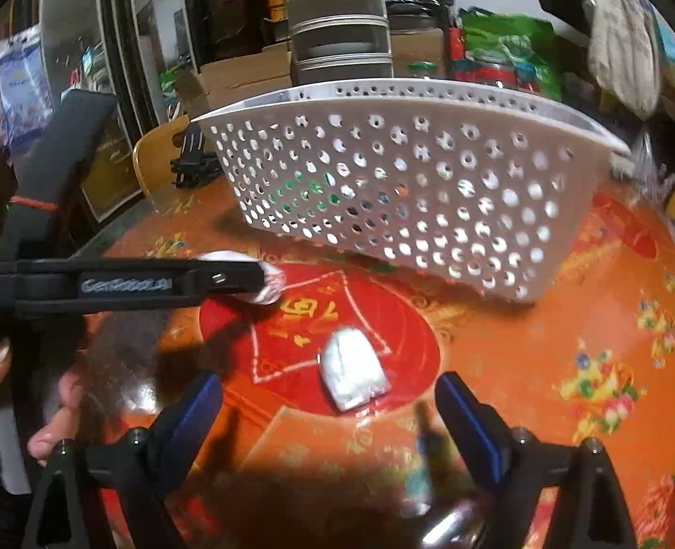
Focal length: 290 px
Comparing the point at (255, 309) with the point at (177, 213), the nearer to the camera is the point at (255, 309).
The distance from the camera to the point at (409, 213) is 164 mm.
From where the picture was taken, the point at (562, 381) is about 126 mm away.
From the viewpoint of this photo, the point at (503, 363) is 145 mm away.
From the viewpoint of this photo, the point at (487, 198) is 131 mm away.
Measured from the camera, the point at (315, 166) is 173 mm away.
The real-world distance between the point at (503, 363) and the point at (487, 198) is approximately 94 mm.
